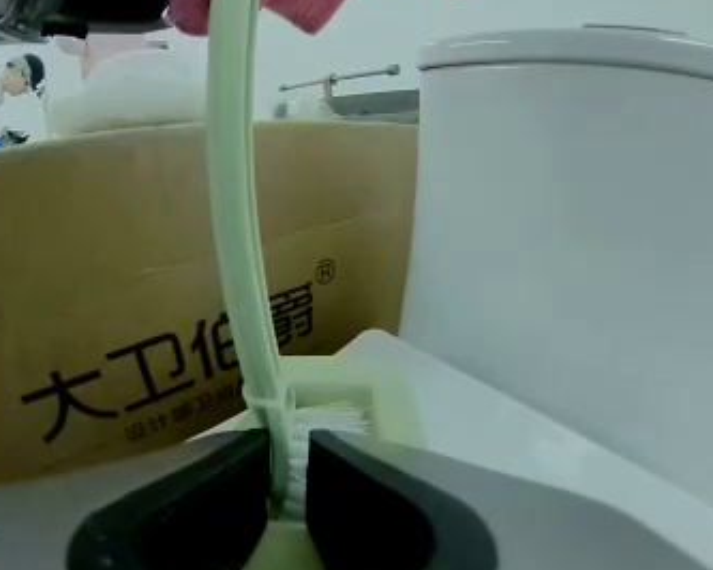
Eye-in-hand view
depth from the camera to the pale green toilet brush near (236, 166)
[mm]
about 79 millimeters
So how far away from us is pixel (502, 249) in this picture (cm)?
about 28.0 centimeters
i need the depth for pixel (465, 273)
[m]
about 0.311 meters
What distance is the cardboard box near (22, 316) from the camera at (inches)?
about 7.0 inches
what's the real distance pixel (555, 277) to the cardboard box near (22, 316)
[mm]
about 444 millimeters
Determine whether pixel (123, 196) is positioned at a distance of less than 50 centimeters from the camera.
yes
